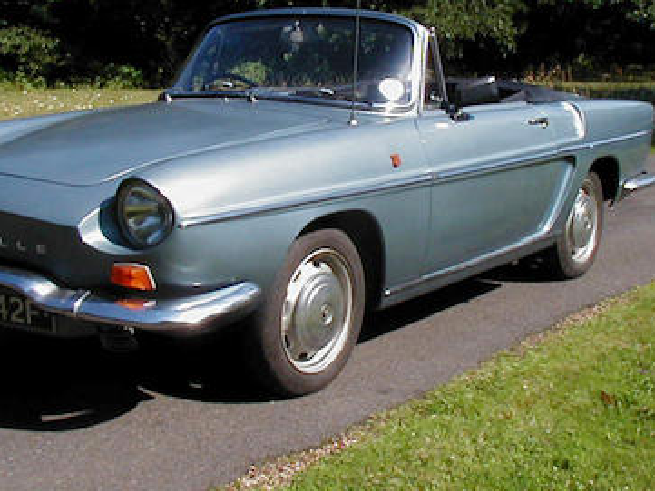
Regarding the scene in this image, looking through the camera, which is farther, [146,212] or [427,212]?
[427,212]

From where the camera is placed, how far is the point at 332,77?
203 inches

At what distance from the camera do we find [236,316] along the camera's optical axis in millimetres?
3885

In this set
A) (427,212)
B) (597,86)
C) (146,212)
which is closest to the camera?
(146,212)

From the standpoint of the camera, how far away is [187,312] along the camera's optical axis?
3.75 m

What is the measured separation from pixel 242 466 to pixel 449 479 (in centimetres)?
73

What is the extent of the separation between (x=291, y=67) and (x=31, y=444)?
7.68 feet

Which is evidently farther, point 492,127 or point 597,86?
point 597,86

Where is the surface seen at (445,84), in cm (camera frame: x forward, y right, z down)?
(539, 62, -84)

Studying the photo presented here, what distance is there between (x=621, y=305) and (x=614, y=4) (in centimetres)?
2397

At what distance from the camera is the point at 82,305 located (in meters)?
3.75

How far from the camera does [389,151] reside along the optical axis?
4684 mm

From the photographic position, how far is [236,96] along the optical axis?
531 cm

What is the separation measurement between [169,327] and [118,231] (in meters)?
0.41

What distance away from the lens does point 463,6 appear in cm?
2496

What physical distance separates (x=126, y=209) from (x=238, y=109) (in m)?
1.39

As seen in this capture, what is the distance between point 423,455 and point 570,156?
2.98 metres

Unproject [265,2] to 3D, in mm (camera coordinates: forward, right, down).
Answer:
(23629, -1411, -5567)

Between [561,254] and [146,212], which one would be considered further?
[561,254]

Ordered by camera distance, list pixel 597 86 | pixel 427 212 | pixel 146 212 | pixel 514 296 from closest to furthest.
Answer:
pixel 146 212 < pixel 427 212 < pixel 514 296 < pixel 597 86

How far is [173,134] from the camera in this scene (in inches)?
174

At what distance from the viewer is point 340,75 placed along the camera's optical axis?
5.17 m

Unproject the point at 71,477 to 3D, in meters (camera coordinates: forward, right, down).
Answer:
(3.60, -0.88, 0.80)
